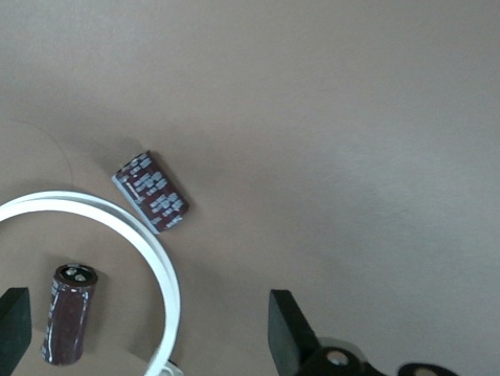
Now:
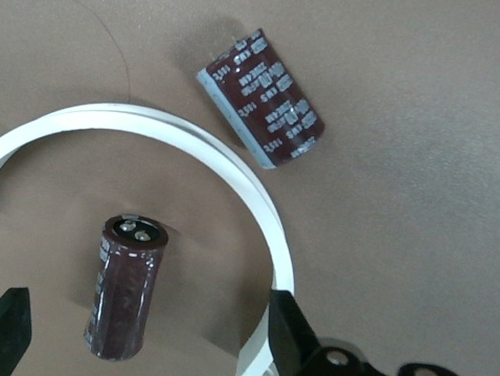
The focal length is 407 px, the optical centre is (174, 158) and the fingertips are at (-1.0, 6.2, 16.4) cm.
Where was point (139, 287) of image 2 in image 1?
[78, 313]
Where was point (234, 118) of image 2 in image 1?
[134, 204]
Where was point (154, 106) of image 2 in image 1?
[88, 192]
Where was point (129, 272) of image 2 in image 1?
[71, 303]
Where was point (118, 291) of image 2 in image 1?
[64, 316]
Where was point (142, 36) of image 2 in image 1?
[80, 148]
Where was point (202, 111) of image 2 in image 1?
[117, 196]
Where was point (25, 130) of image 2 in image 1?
[4, 209]
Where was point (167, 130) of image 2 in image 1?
[96, 211]
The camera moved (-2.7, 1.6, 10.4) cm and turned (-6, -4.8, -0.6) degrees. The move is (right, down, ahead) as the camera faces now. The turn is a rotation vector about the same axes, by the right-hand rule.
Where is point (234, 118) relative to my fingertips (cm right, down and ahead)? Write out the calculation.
Match in image 1: (134, 204)
Lens distortion: small
Without the rotation = (134, 204) rotated by (6, 4.8, 0.6) degrees = (168, 161)
Parallax in x = 168 − 234 = -66 px
Pixels from centre = 168 − 174 = -6 px
Depth = (focal length × move right − pixels from centre × move ahead) / parallax = (407 × (-2.7) − (-6) × 10.4) / (-66) = (-1098.9 − (-62.4)) / (-66) = -1036.5 / (-66) = 15.7 cm
Right of the camera = (x − centre x) × depth / focal length = (234 − 174) × 15.7 / 407 = 2.3 cm
Down from the camera = (y − centre y) × depth / focal length = (118 − 158) × 15.7 / 407 = -1.5 cm
From the fingertips = (right, down, depth) − fingertips = (2.3, -1.5, 15.7) − (-1.0, 6.2, 16.4) = (3.3, -7.7, -0.7) cm
If I closed now, would that point be between the fingertips? no
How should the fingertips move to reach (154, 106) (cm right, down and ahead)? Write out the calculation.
Match in image 1: (88, 192)
Lens distortion: small
Without the rotation = (88, 192) rotated by (6, 4.8, 0.6) degrees = (123, 148)
Parallax in y = 148 − 106 = 42 px
Pixels from centre = 148 − 158 = -10 px
Depth = (focal length × move down − pixels from centre × move ahead) / parallax = (407 × 1.6 − (-10) × 10.4) / 42 = (651.2 − (-104)) / 42 = 755.2 / 42 = 18.0 cm
Right of the camera = (x − centre x) × depth / focal length = (154 − 174) × 18.0 / 407 = -0.9 cm
Down from the camera = (y − centre y) × depth / focal length = (106 − 158) × 18.0 / 407 = -2.3 cm
From the fingertips = (right, down, depth) − fingertips = (-0.9, -2.3, 18.0) − (-1.0, 6.2, 16.4) = (0.1, -8.5, 1.6) cm
If I closed now, would that point be between the fingertips? no
